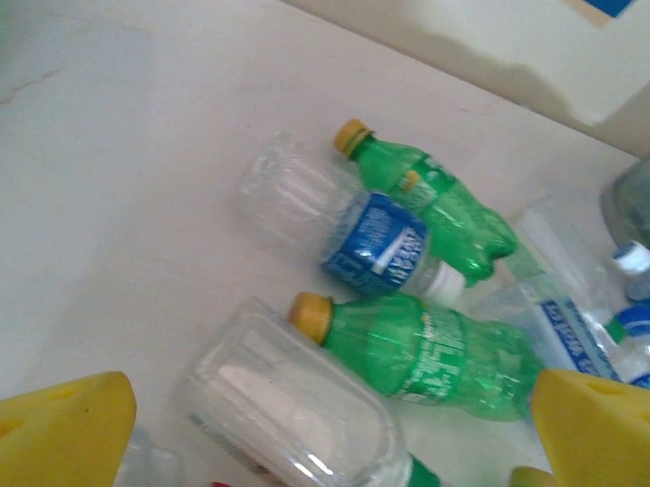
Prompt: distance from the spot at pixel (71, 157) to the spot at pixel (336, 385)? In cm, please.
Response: 21.6 centimetres

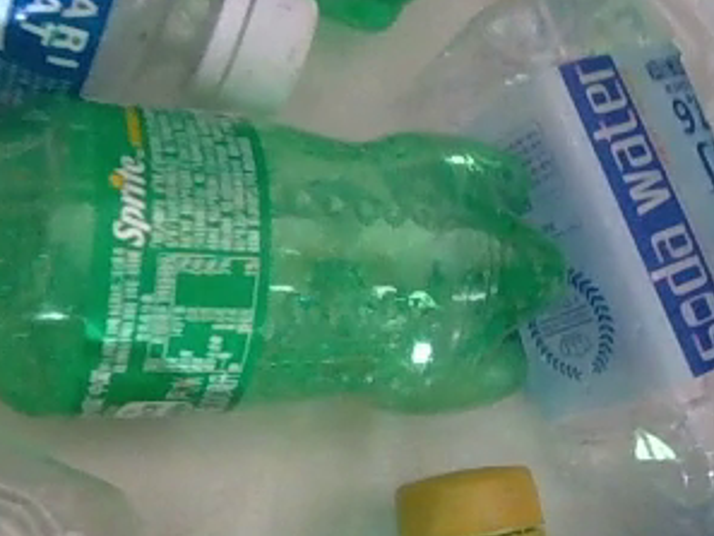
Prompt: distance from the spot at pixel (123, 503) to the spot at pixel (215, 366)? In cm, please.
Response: 2.8 centimetres

